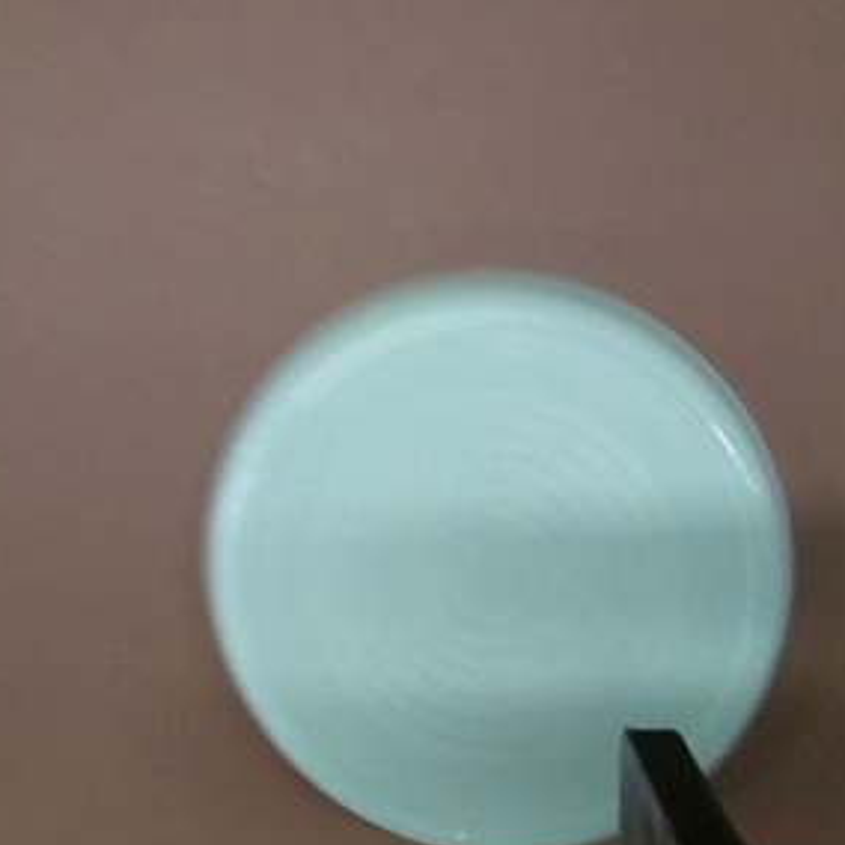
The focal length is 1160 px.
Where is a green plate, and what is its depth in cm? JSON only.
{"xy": [504, 537], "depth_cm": 34.5}
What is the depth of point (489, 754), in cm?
34.7
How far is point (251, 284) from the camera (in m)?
0.369
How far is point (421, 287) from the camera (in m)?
0.361
